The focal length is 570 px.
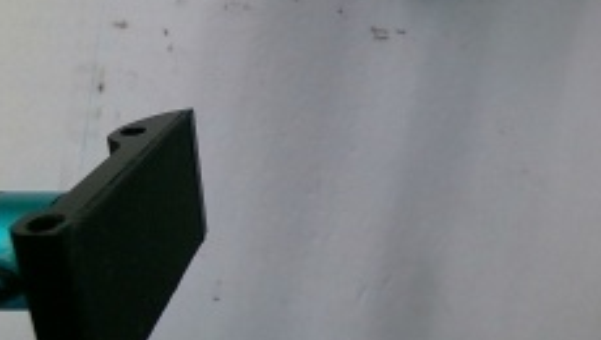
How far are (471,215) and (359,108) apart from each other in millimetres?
70

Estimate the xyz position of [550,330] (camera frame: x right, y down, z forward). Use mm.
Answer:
(111, 72, 245)

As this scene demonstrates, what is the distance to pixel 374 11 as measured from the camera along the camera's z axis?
255 millimetres

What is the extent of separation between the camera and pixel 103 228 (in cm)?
7.9

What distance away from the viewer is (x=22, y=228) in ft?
0.24

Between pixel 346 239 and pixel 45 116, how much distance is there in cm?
15.9

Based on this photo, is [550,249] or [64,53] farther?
[64,53]

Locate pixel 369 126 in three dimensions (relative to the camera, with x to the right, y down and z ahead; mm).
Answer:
(32, -20, 258)

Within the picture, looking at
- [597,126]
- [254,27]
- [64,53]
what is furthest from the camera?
[64,53]

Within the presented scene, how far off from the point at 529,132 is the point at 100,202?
209 millimetres

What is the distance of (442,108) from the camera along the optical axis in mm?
250

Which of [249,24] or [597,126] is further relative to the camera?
[249,24]

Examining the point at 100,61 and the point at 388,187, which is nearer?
the point at 388,187

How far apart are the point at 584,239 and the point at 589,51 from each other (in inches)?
3.31

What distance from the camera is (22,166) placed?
29.8cm

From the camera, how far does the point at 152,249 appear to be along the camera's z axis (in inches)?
3.64

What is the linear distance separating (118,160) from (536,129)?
0.20 metres

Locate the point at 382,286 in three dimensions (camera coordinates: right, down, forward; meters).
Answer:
(0.038, 0.053, 0.260)

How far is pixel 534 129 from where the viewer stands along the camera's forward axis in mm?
241

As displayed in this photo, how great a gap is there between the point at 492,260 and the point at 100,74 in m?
0.20

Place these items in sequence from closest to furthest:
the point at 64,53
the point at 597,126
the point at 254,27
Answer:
the point at 597,126 → the point at 254,27 → the point at 64,53

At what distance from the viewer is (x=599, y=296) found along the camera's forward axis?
0.784 ft

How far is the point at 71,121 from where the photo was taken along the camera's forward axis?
0.29m
